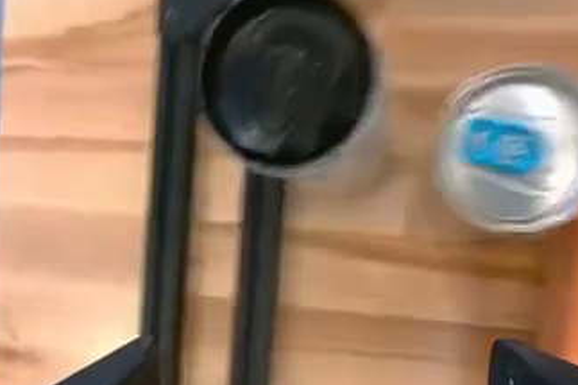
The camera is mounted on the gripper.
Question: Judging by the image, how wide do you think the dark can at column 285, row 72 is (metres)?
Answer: 0.052 m

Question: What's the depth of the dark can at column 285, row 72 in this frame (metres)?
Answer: 0.170 m

